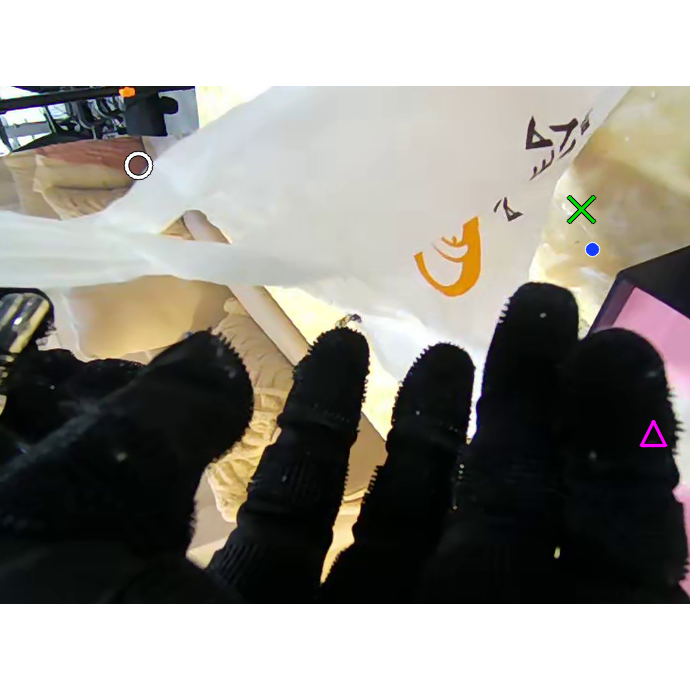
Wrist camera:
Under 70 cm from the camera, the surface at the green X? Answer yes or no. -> Yes.
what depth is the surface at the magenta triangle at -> 8 cm.
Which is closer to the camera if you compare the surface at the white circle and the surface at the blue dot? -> The surface at the blue dot.
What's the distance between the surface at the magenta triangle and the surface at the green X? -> 24 cm.
